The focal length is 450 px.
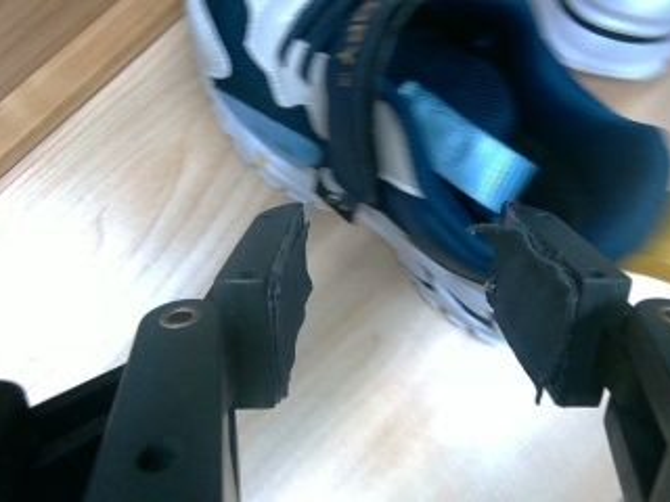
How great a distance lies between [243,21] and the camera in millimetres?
174

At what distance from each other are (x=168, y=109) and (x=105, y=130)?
1.22 inches

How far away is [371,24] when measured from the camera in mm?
123

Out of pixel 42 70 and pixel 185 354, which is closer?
pixel 185 354

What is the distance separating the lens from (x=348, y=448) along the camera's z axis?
0.642 feet

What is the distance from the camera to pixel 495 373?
0.197 meters

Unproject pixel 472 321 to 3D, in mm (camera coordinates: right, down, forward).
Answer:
(59, 30, 189)

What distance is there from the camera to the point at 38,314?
212 millimetres

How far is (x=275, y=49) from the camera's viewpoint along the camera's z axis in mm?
165

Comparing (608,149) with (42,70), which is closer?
(608,149)

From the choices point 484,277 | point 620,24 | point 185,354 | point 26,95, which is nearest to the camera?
point 185,354

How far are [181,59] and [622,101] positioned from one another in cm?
21.9

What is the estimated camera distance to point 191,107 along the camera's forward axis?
22.3cm

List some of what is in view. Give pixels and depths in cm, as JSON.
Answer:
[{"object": "shoe", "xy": [453, 116], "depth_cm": 14.7}]

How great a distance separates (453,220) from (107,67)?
0.194 meters

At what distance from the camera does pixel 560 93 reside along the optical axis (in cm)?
13.5

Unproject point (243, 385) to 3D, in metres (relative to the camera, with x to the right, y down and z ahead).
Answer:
(-0.016, 0.024, 0.082)

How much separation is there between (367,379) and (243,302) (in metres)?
0.133
